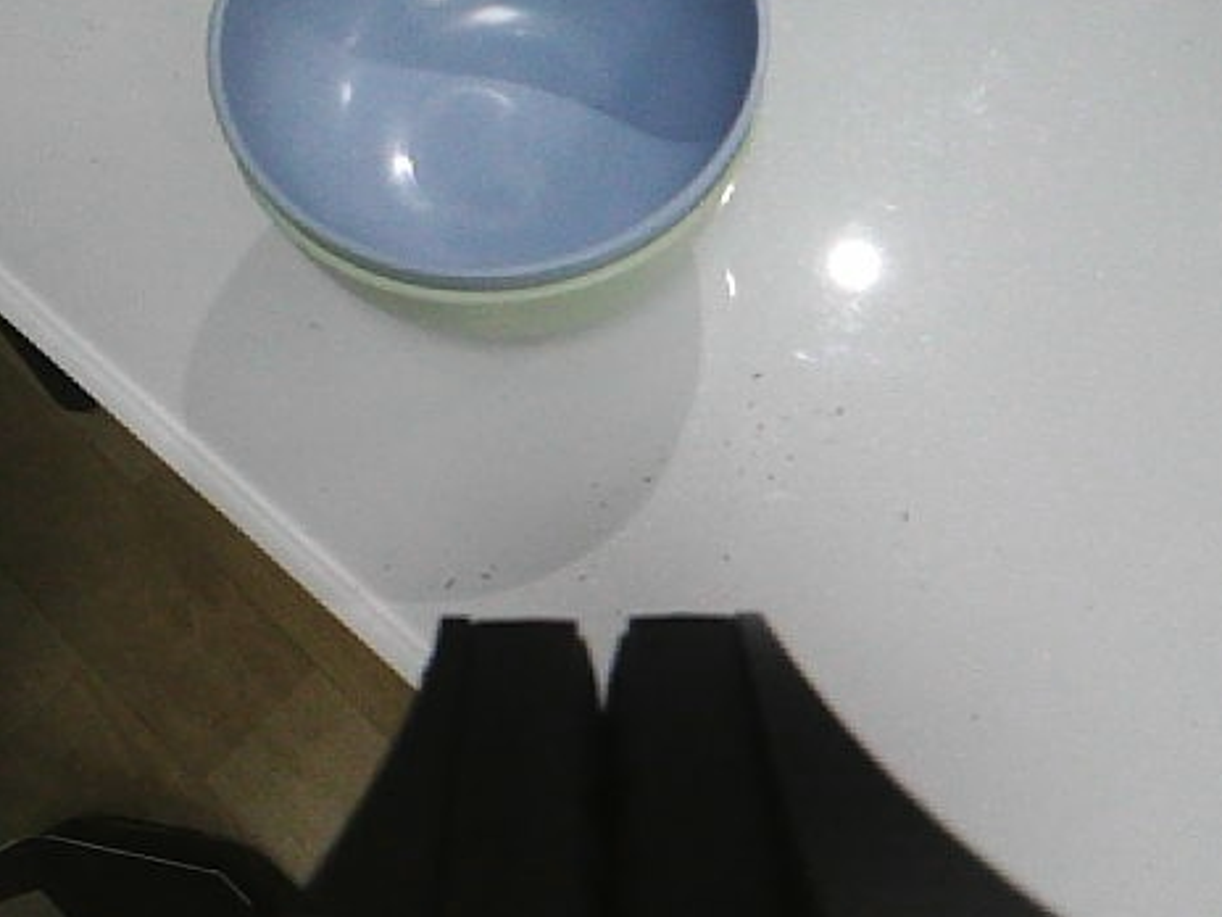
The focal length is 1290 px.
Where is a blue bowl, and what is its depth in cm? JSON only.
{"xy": [485, 51], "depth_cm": 36.9}
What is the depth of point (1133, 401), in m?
0.338
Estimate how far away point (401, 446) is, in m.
0.339
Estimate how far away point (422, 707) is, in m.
0.100
